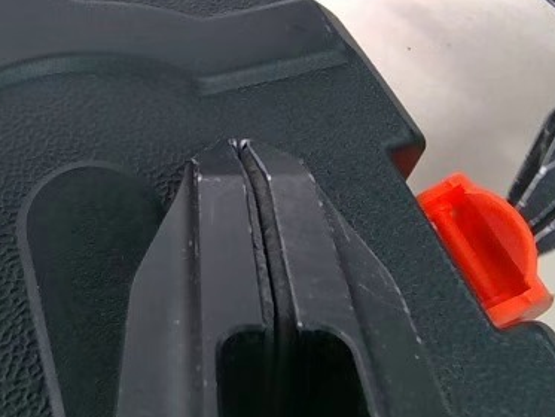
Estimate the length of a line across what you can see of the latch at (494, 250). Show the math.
Physical span ≈ 3.1 cm
Opposite edges: (450, 176), (535, 318)
Apparent span = √((535 - 450)² + (318 - 176)²) = 165 px
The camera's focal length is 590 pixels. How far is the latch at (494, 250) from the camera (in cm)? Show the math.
Depth = focal length × physical span / apparent span = 590 × 3.1 / 165 = 11.1 cm
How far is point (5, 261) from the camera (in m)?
0.089
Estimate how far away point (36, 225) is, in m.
0.090
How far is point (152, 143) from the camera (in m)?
0.105
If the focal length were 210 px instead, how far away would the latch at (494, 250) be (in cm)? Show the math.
Depth = focal length × physical span / apparent span = 210 × 3.1 / 165 = 3.9 cm
